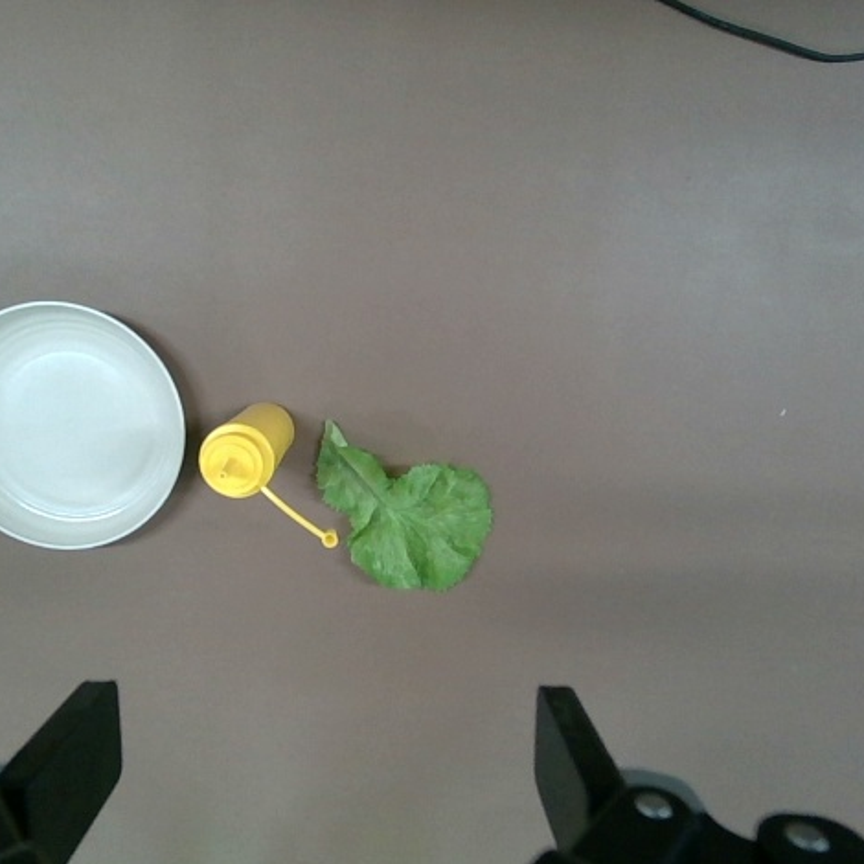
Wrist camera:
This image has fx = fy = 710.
If the photo were rotated 90 degrees counterclockwise, would the green lettuce leaf appear below or above the yellow squeeze bottle at [239, 458]?
=> above
Which arrow key, right or left, moves a cursor on this image from the yellow squeeze bottle at [239, 458] toward the green lettuce leaf?
=> right
